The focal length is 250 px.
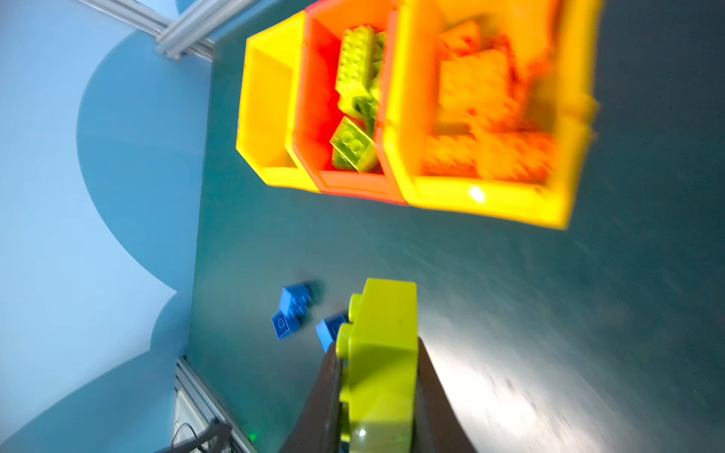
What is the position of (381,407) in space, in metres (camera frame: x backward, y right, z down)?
(-0.073, 0.005, 0.053)

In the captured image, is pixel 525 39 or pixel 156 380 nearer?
pixel 525 39

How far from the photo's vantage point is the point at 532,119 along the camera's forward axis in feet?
0.644

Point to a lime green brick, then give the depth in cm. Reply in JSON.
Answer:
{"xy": [382, 364], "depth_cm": 7.1}

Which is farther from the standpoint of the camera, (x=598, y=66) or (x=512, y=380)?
(x=512, y=380)

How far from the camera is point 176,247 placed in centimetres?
60.4

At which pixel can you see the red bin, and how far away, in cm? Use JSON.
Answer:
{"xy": [309, 98], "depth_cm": 27.1}

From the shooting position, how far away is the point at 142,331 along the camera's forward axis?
0.583 meters

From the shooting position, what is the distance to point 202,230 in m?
0.587

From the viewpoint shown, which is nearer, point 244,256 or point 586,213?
point 586,213

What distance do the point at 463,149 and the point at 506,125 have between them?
3.3 cm

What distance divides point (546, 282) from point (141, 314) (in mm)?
767

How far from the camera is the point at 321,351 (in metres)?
0.344

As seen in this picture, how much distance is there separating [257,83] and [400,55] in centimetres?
22.4

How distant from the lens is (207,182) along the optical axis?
0.578 m

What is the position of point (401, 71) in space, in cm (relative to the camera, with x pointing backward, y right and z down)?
(-19.4, 2.9, -9.9)

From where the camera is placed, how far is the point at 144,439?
609 millimetres

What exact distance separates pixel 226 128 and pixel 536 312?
0.583 metres

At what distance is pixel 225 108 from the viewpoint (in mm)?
536
